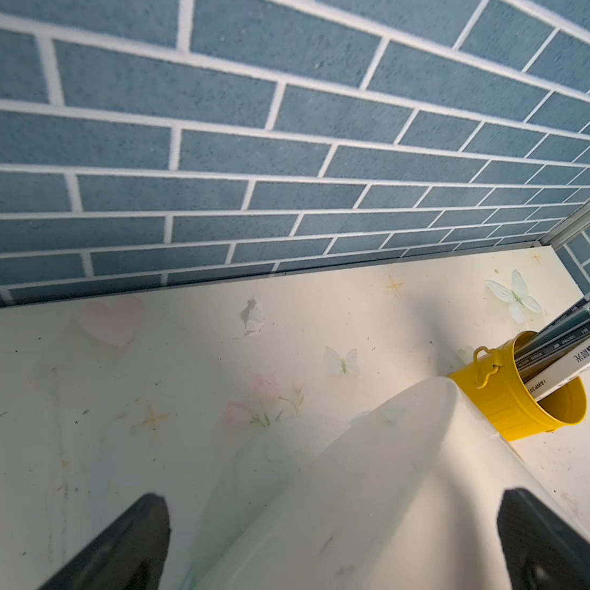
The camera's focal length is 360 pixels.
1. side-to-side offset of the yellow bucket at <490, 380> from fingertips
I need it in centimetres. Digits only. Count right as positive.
16.2
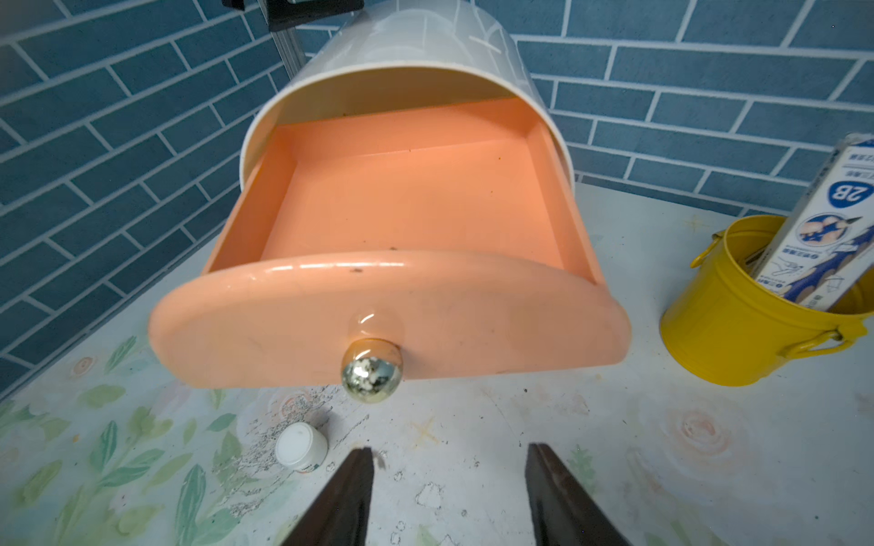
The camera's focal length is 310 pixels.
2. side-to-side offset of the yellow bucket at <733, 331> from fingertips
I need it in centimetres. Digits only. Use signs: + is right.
23.7
